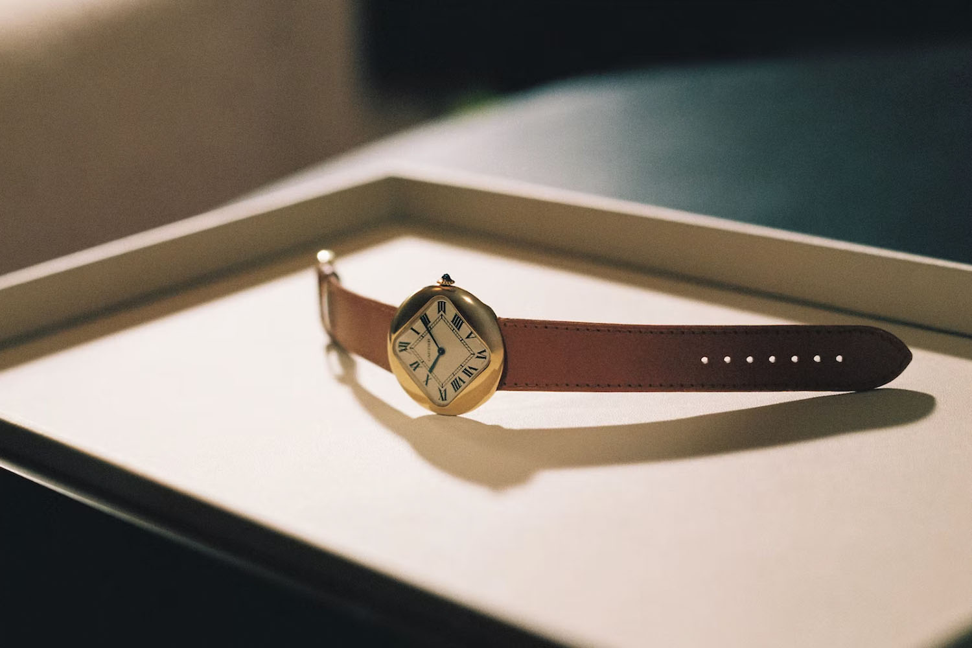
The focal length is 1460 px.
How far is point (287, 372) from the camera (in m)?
0.46
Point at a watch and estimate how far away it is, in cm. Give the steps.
Pixel: (589, 352)
Opposite edges: (332, 337), (905, 366)
Size in the image = sqrt((905 - 332)^2 + (366 - 337)^2) = 574 px
Real size: about 17.0 cm
Depth = focal length * real size / size in the image = 1460 * 17.0 / 574 = 43.2 cm
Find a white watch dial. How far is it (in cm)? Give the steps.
Pixel: (440, 350)
Opposite edges: (425, 305), (456, 395)
Size in the image = sqrt((456 - 425)^2 + (395 - 305)^2) = 95 px
Real size: about 2.8 cm
Depth = focal length * real size / size in the image = 1460 * 2.8 / 95 = 43.0 cm
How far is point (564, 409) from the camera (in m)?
0.43
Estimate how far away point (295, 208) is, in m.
0.57
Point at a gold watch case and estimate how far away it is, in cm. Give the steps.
Pixel: (480, 327)
Opposite edges: (431, 286), (472, 409)
Size in the image = sqrt((472 - 431)^2 + (409 - 286)^2) = 130 px
Real size: about 3.8 cm
Depth = focal length * real size / size in the image = 1460 * 3.8 / 130 = 42.7 cm
